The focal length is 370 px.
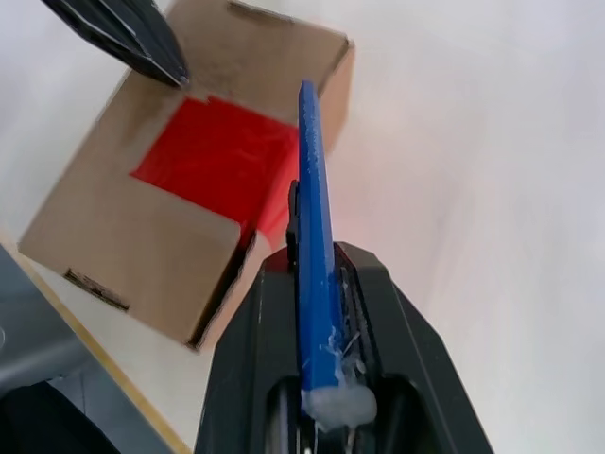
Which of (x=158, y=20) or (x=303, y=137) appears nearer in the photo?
(x=303, y=137)

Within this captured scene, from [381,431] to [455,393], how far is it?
0.53 inches

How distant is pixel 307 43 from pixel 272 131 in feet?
0.15

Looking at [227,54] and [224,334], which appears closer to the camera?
[224,334]

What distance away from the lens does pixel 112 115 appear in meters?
0.15

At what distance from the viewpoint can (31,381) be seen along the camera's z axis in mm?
386

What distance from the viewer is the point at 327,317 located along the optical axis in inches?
2.46

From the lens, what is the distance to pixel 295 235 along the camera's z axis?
78 mm

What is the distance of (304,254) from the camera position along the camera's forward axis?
70mm

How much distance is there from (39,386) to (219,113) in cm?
41.5

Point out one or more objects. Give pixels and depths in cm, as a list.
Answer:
- blue cutter (316,255): 6.9 cm

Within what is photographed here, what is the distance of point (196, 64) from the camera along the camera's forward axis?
161mm

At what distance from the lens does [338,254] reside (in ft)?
0.26

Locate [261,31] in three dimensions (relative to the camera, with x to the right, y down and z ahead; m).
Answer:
(-0.016, -0.086, 0.163)

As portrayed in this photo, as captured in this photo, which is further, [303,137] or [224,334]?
[303,137]

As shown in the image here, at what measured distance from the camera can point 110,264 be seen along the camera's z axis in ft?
0.43

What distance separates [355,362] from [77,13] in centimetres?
15.3

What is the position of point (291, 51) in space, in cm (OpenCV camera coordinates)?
(-0.2, -7.5, 15.8)
